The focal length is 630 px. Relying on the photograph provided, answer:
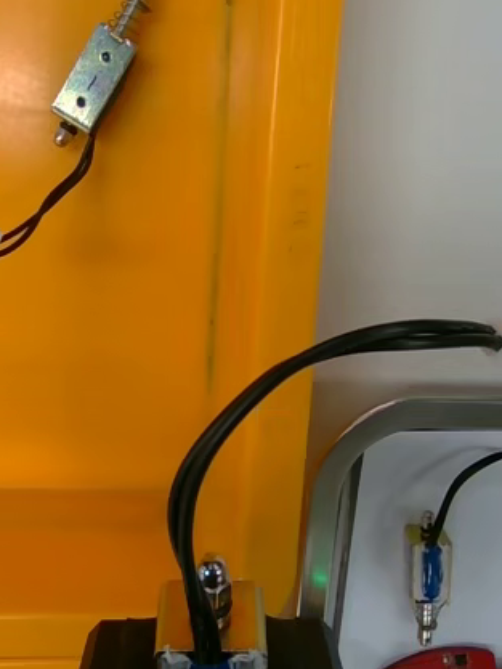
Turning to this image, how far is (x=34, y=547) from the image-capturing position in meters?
0.20

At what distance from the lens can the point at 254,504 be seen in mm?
175

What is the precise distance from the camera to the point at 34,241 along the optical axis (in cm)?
21.2

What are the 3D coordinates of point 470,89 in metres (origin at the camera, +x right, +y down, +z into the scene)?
(0.076, -0.085, 0.222)

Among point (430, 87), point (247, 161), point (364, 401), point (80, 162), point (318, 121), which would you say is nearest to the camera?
point (318, 121)

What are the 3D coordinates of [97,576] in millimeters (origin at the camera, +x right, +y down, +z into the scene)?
(-48, 75, 192)

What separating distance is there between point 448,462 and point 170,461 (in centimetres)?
11.1

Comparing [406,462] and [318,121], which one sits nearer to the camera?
[318,121]

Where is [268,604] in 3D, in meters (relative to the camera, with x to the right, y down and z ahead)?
(0.005, 0.078, 0.182)

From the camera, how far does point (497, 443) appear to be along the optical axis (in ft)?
0.84

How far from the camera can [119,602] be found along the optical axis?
18.3 cm

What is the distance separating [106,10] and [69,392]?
0.13m

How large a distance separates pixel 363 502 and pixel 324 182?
14.8 cm

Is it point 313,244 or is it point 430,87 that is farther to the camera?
point 430,87

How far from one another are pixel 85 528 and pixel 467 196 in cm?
18.0

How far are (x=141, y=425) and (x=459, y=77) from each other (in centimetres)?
16.6

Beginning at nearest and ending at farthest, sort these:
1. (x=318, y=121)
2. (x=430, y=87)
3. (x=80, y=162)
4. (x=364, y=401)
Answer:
(x=318, y=121), (x=80, y=162), (x=430, y=87), (x=364, y=401)

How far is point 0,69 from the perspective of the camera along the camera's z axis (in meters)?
0.20

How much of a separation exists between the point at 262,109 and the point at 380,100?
79 mm

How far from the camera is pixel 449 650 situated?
0.913ft

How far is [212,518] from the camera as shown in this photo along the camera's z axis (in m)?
0.22

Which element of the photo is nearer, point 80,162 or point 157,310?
point 80,162

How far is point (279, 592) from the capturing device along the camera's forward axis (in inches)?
7.18
